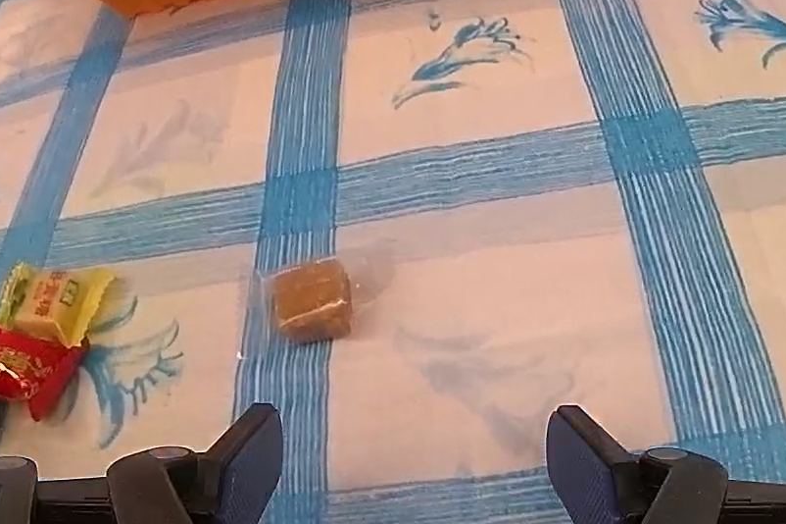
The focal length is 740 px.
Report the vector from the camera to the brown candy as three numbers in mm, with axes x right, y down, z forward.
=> [-29, 16, 207]
